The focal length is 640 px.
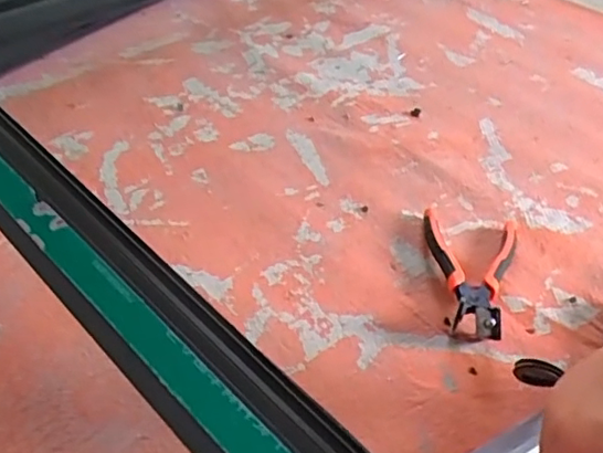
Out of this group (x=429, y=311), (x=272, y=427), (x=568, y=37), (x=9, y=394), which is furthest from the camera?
(x=568, y=37)

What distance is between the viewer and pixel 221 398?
31.0cm

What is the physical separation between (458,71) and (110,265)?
698mm

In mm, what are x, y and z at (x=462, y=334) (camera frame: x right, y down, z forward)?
(143, 96, 573)

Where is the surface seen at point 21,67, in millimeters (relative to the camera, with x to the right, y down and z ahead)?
(-395, -224, 907)

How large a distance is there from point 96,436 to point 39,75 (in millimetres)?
580

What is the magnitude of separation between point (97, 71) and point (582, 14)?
773 mm

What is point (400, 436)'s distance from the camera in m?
0.497

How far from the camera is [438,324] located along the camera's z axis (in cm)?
58.0

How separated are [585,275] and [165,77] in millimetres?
589

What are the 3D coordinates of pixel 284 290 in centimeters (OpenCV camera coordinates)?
(-1.6, 6.0, 60.8)

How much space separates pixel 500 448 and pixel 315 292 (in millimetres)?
217

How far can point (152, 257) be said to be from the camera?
1.425 feet

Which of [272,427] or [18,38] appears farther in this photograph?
[18,38]

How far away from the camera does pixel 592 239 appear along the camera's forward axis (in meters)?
0.675

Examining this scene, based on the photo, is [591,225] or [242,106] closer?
[591,225]

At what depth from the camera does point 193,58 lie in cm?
94.0

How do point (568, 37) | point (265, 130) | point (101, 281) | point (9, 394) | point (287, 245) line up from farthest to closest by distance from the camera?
point (568, 37)
point (265, 130)
point (287, 245)
point (9, 394)
point (101, 281)

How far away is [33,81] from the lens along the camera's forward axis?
2.868 feet

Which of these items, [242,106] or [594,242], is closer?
[594,242]

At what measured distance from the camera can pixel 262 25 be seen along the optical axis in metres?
1.015

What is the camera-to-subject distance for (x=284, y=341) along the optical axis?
1.834 ft

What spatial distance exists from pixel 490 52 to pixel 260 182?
1.548 ft
